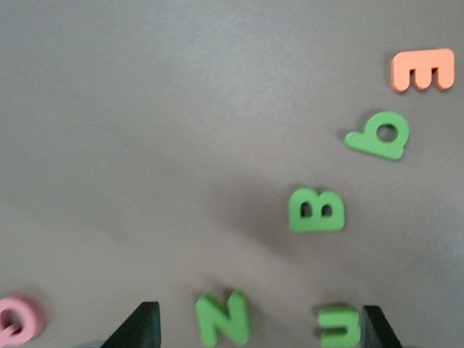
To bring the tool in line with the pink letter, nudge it left.
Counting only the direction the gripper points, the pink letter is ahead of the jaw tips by 6 centimetres.
